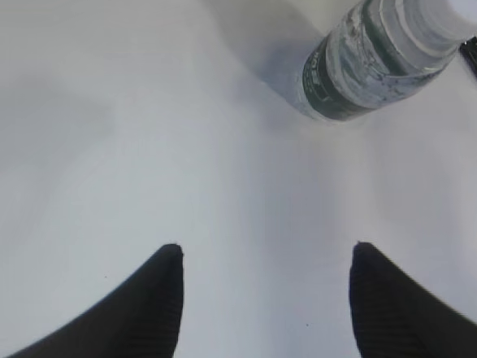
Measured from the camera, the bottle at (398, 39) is 18 cm away.
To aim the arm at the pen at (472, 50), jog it 17 cm right and 4 cm up.
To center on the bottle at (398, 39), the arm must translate right.
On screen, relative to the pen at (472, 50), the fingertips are lower.
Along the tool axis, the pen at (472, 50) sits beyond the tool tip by 25 cm.
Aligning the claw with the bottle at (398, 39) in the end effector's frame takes 6 cm right and 6 cm up.
